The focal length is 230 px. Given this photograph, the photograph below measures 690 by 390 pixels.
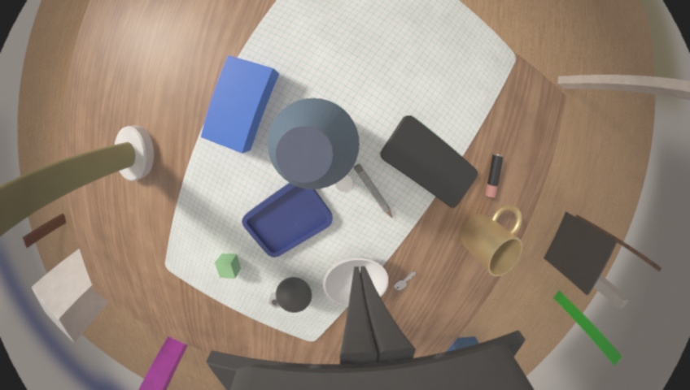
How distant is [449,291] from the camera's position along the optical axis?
38.5cm

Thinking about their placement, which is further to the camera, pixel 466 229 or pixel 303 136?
pixel 466 229

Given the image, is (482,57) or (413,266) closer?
(482,57)

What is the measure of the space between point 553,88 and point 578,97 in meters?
1.647

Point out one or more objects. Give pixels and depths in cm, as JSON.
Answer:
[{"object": "bottle", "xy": [311, 145], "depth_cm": 11.6}, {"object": "coin", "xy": [345, 184], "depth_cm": 30.4}, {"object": "block", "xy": [238, 104], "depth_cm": 23.6}, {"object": "ball", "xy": [294, 294], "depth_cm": 30.3}, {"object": "phone", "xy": [429, 161], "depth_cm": 29.3}, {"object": "bowl", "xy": [343, 278], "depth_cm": 35.0}]

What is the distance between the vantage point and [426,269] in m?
0.362

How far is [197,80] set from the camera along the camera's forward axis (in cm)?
25.0

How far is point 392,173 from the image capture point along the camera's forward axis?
305 mm

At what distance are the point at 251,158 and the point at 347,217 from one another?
0.155 m

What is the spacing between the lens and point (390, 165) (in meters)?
0.294

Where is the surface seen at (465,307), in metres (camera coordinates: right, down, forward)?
(0.256, 0.239, 0.406)

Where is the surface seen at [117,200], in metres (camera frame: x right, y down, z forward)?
(-0.438, 0.010, 0.293)

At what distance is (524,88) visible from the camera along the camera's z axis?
0.271 meters

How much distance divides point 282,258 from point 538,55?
1741mm

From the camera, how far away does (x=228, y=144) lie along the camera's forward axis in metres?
0.249

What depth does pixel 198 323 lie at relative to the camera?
39.2cm

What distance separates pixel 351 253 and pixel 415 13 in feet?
1.177
